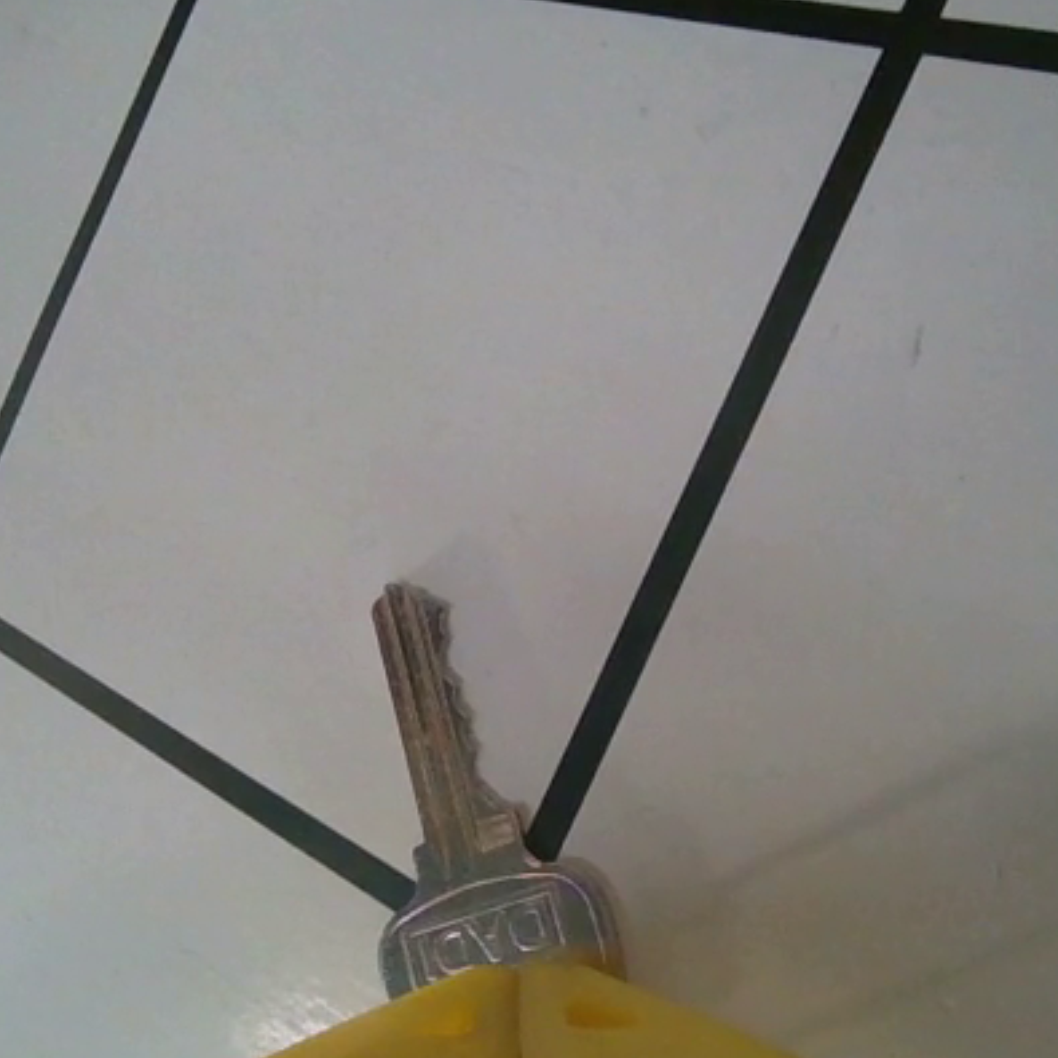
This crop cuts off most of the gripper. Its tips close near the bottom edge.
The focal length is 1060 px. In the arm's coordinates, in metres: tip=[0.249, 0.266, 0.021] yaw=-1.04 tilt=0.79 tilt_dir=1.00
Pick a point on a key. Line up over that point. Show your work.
Key: pixel (488, 903)
Spot straight below the gripper: (568, 1008)
Offset right in the picture ≈ -0.007 m
Offset up in the picture ≈ 0.010 m
Picture right, in the arm's axes = (cos(yaw), sin(yaw)) = (cos(-1.04), sin(-1.04)) = (0.506, -0.862)
Picture up, in the arm's axes = (-sin(yaw), cos(yaw)) = (0.862, 0.506)
Move = offset right * picture right + offset up * picture up = -0.007 * (0.506, -0.862) + 0.010 * (0.862, 0.506) = (0.005, 0.011) m
New position = tip + move = (0.249, 0.266) + (0.005, 0.011) = (0.254, 0.277) m
Distance to move = sqrt(0.005^2 + 0.011^2) = 0.012 m
Lined up before moving (within 0.02 m)? 0.012 < 0.02, so yes
